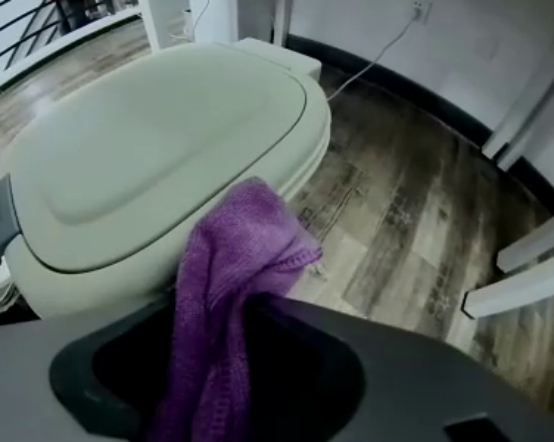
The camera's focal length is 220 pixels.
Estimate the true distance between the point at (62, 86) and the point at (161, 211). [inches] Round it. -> The distance is about 57 inches.
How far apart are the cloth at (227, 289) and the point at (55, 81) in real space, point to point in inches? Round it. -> Close to 65 inches.
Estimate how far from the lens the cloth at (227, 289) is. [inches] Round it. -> Depth: 4 inches.
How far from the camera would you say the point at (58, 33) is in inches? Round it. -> That's 34 inches.
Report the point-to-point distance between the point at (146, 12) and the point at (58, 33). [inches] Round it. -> I'd say 75 inches.
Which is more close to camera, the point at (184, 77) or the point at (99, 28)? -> I'd say the point at (184, 77).
